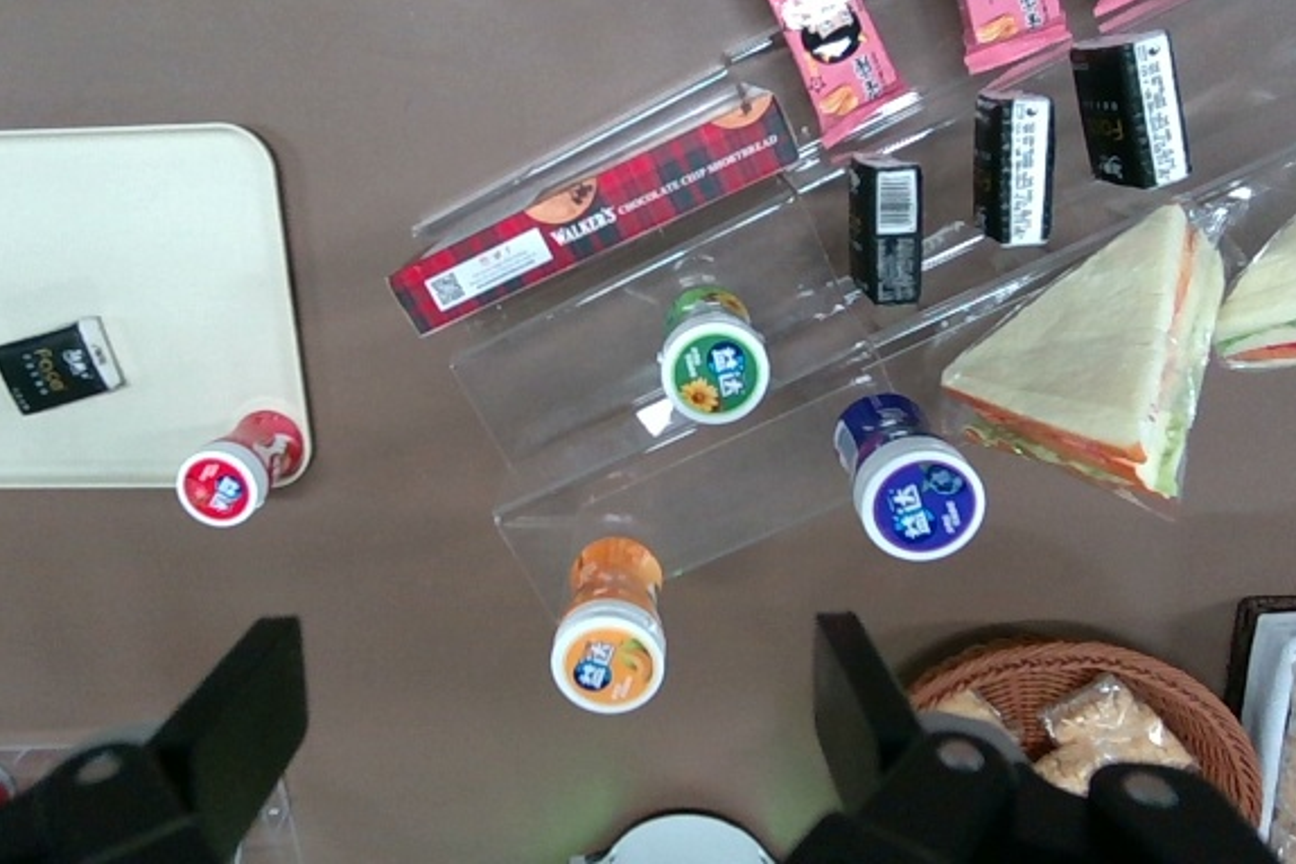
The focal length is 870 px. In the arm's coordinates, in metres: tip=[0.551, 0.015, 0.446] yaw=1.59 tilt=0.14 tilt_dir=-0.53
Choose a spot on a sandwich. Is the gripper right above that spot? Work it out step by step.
Sandwich: at (1087, 355)
Going straight down, the gripper lands at: (658, 240)
Error right in the picture ~ 0.200 m
Error up in the picture ~ -0.025 m
Picture right, in the arm's axes = (cos(yaw), sin(yaw)) = (cos(1.59), sin(1.59)) = (-0.019, 1.000)
Picture up, in the arm's axes = (-sin(yaw), cos(yaw)) = (-1.000, -0.019)
Move = error right * picture right + error up * picture up = 0.200 * (-0.019, 1.000) + (-0.025) * (-1.000, -0.019) = (0.021, 0.200) m
New position = tip + move = (0.551, 0.015) + (0.021, 0.200) = (0.572, 0.215) m
Distance to move = sqrt(0.021**2 + 0.200**2) = 0.201 m
Lined up (within 0.02 m)? 0.201 >= 0.02, so no
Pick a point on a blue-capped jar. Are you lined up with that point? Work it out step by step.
Blue-capped jar: at (908, 486)
Going straight down, the gripper lands at: (658, 240)
Error right in the picture ~ 0.119 m
Error up in the picture ~ -0.078 m
Picture right, in the arm's axes = (cos(yaw), sin(yaw)) = (cos(1.59), sin(1.59)) = (-0.019, 1.000)
Picture up, in the arm's axes = (-sin(yaw), cos(yaw)) = (-1.000, -0.019)
Move = error right * picture right + error up * picture up = 0.119 * (-0.019, 1.000) + (-0.078) * (-1.000, -0.019) = (0.076, 0.120) m
New position = tip + move = (0.551, 0.015) + (0.076, 0.120) = (0.627, 0.135) m
Distance to move = sqrt(0.076**2 + 0.120**2) = 0.142 m
Lined up (within 0.02 m)? 0.142 >= 0.02, so no
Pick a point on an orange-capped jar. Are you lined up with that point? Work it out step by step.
Orange-capped jar: at (608, 637)
Going straight down, the gripper lands at: (658, 240)
Error right in the picture ~ -0.017 m
Error up in the picture ~ -0.159 m
Picture right, in the arm's axes = (cos(yaw), sin(yaw)) = (cos(1.59), sin(1.59)) = (-0.019, 1.000)
Picture up, in the arm's axes = (-sin(yaw), cos(yaw)) = (-1.000, -0.019)
Move = error right * picture right + error up * picture up = -0.017 * (-0.019, 1.000) + (-0.159) * (-1.000, -0.019) = (0.159, -0.014) m
New position = tip + move = (0.551, 0.015) + (0.159, -0.014) = (0.710, 0.001) m
Distance to move = sqrt(0.159**2 + (-0.014)**2) = 0.160 m
Lined up (within 0.02 m)? 0.160 >= 0.02, so no
